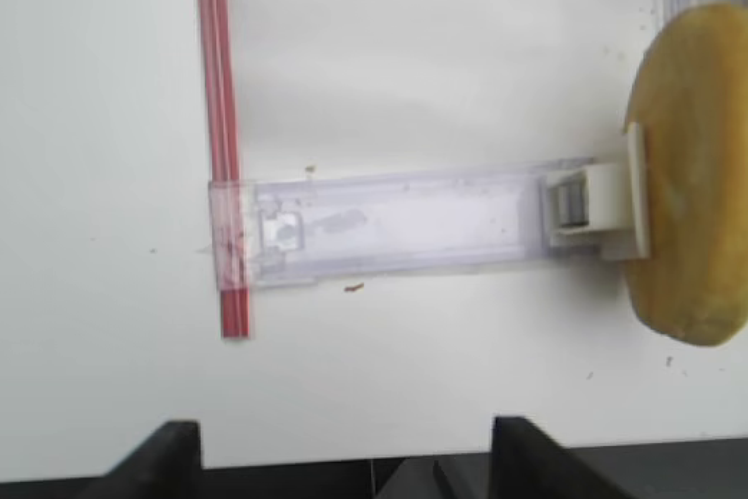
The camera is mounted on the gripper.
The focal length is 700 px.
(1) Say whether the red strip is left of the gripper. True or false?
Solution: True.
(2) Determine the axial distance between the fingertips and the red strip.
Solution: 168 millimetres.
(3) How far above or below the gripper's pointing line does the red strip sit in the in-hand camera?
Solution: Up 59 millimetres.
